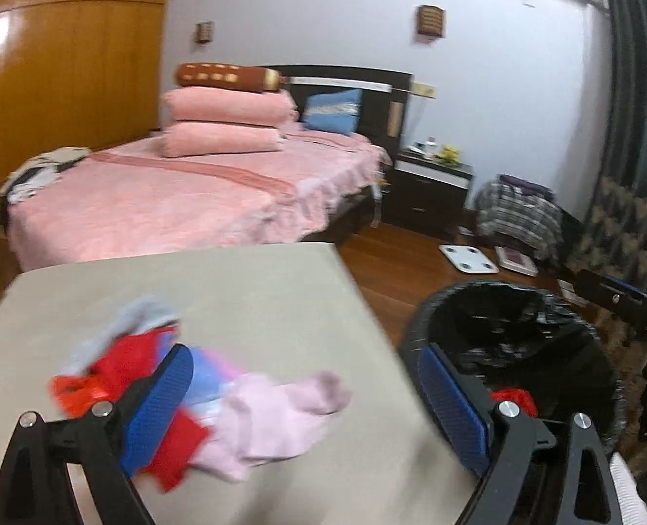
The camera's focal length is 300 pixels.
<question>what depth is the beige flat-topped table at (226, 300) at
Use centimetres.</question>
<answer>In this image, the depth of the beige flat-topped table at (226, 300) is roughly 36.4 centimetres.</answer>
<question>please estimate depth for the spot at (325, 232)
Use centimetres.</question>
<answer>The camera is separated from the spot at (325, 232) by 130.2 centimetres.</answer>
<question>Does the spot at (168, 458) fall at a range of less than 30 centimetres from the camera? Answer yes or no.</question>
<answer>Yes</answer>
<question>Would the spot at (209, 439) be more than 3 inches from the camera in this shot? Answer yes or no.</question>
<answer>Yes</answer>
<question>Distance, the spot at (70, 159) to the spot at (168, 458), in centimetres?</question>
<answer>In the real scene, the spot at (70, 159) and the spot at (168, 458) are separated by 186.1 centimetres, point to point.</answer>
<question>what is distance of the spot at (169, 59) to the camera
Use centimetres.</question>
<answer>The range from the camera to the spot at (169, 59) is 253.9 centimetres.</answer>
